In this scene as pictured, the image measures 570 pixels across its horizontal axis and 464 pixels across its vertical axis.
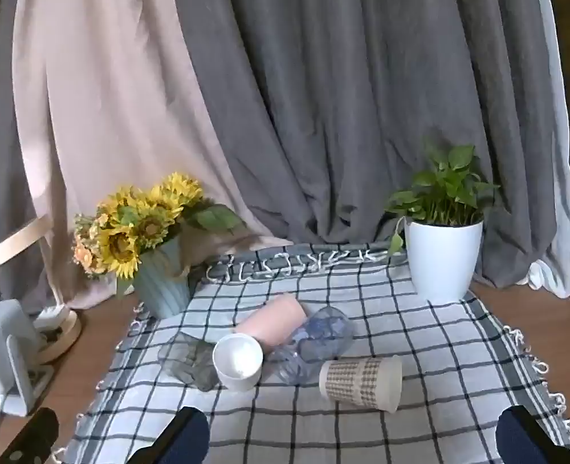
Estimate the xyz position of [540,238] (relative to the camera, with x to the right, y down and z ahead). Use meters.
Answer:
(0.459, -0.011, 0.522)

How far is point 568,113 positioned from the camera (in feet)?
1.525

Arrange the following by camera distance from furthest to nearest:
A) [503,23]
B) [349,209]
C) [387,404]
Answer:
[349,209] → [503,23] → [387,404]

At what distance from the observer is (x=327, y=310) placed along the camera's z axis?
19.58 inches

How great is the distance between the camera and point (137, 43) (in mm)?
604

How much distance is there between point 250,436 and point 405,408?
0.200 metres

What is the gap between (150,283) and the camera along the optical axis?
0.650 metres

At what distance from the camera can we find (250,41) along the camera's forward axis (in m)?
0.604

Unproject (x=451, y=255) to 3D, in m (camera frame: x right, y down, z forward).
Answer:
(0.267, 0.031, 0.524)

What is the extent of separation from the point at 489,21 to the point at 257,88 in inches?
16.39

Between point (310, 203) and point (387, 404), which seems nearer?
point (387, 404)

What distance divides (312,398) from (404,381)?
12.8cm

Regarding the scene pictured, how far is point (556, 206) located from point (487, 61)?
0.301 metres

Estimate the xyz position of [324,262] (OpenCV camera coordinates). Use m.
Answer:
(0.083, 0.066, 0.747)

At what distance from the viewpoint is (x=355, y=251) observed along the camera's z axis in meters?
0.745

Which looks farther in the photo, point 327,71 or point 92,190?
point 92,190

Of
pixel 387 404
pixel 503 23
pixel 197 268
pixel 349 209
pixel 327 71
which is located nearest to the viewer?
pixel 387 404

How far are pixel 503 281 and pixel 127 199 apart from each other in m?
0.724

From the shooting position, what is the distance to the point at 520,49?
1.420ft

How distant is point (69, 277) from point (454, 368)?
0.931 meters

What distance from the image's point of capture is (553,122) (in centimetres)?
47.7

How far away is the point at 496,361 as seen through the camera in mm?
406

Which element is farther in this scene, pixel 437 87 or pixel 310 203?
pixel 310 203
